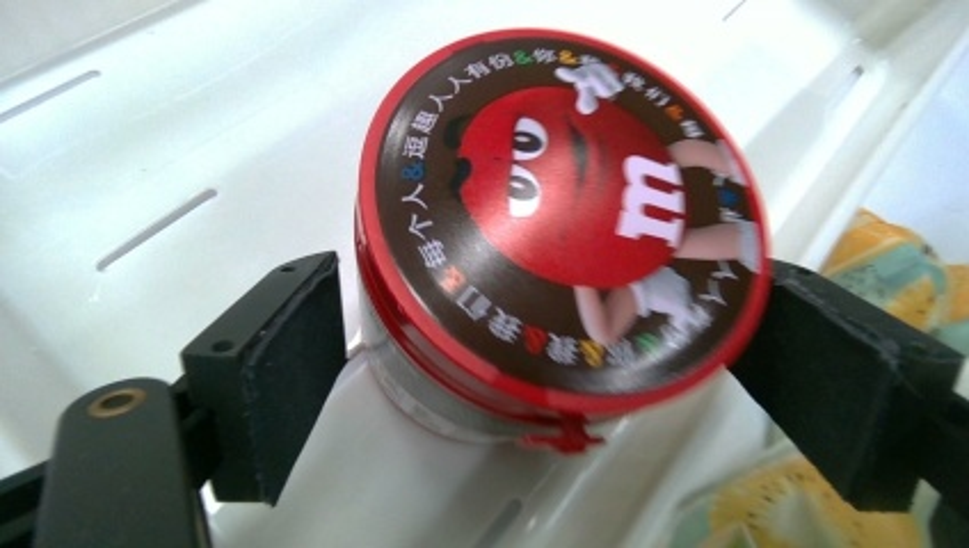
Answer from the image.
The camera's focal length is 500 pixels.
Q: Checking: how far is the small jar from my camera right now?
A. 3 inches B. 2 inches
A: A. 3 inches
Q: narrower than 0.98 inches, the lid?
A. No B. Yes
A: A. No
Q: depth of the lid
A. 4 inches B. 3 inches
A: B. 3 inches
